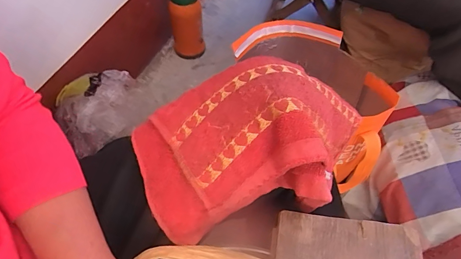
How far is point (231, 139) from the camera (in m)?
0.293
